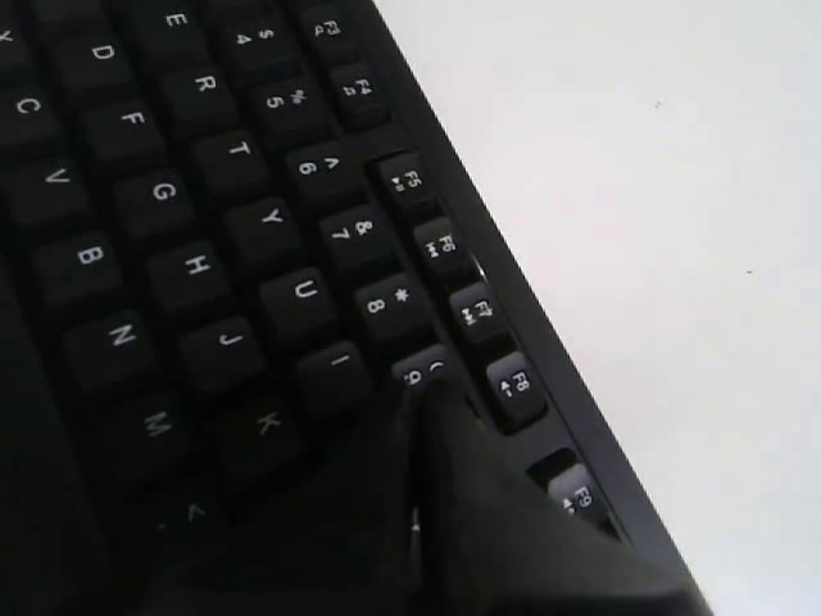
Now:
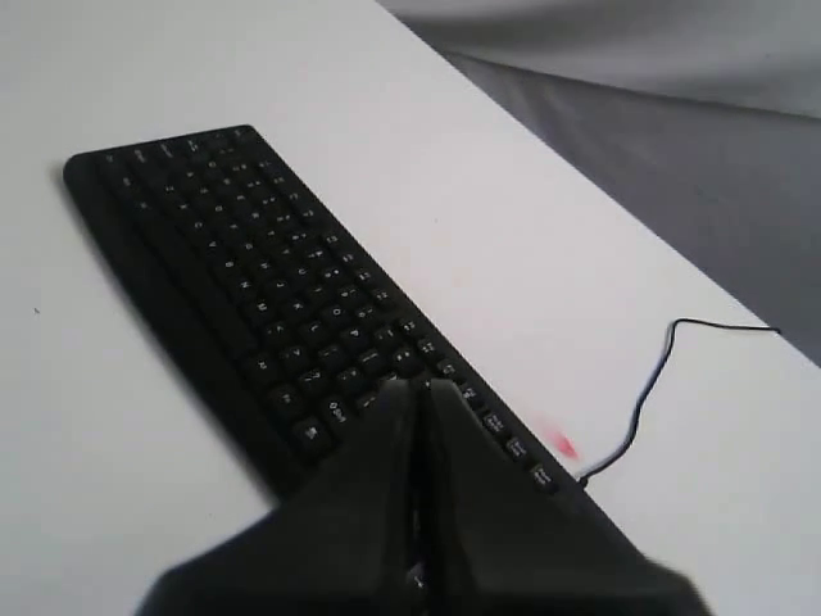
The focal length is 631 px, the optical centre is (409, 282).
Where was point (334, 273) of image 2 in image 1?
[395, 299]
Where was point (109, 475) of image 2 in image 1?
out of view
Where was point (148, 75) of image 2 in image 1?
out of view
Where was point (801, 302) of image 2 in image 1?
out of view
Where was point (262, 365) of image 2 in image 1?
out of view
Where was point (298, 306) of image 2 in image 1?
[273, 418]
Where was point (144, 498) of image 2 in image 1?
out of view
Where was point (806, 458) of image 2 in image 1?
out of view
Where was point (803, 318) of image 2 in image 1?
out of view
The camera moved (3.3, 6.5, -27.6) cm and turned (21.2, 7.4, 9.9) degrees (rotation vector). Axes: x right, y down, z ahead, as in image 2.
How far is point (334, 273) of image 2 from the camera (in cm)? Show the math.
Match in image 1: (395, 299)
Lens distortion: small
With the camera's turn undone = (395, 299) rotated by (-21.2, -7.4, -9.9) degrees = (333, 557)
Disparity in y = 557 - 273 = 284 px
Pixels from centre = 557 - 282 = 275 px
Depth = (focal length × move down - pixels from centre × move ahead) / disparity = (631 × 6.5 - 275 × (-27.6)) / 284 = (4101.5 - (-7590)) / 284 = 11691.5 / 284 = 41.2 cm
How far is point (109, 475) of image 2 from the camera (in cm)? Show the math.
Match in image 1: out of view, so can't triangulate
Depth ≈ 30.3 cm
